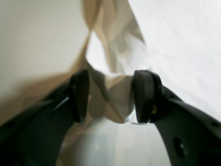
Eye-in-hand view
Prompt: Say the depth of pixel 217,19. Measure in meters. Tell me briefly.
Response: From the lens, pixel 217,19 is about 0.192m away.

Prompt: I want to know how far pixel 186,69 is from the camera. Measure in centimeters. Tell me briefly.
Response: The distance between the lens and pixel 186,69 is 16.6cm.

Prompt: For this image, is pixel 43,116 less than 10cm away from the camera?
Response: Yes.

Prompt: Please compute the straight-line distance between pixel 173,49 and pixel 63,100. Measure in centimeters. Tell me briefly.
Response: The straight-line distance between pixel 173,49 and pixel 63,100 is 15.1cm.

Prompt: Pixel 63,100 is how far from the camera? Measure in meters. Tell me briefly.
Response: Seen from the camera, pixel 63,100 lies at a depth of 0.080m.

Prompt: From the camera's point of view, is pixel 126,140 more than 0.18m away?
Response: No.

